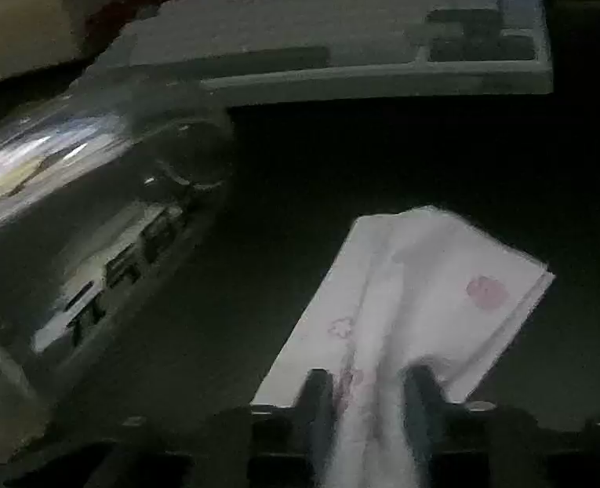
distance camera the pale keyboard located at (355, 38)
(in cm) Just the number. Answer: 31.4
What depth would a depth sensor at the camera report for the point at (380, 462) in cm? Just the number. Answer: 13.5
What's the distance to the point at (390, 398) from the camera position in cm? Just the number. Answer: 14.8
